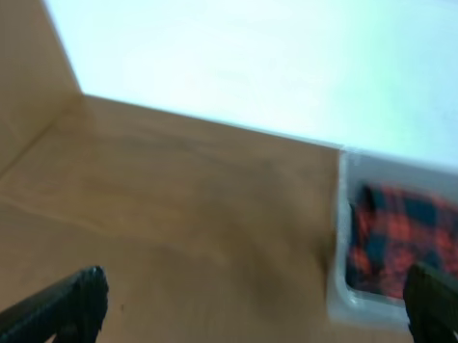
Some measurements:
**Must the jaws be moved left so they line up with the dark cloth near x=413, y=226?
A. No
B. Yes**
A

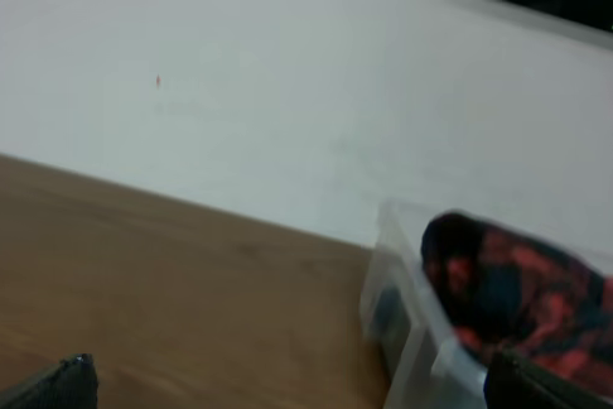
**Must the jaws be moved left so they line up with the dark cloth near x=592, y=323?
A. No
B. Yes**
A

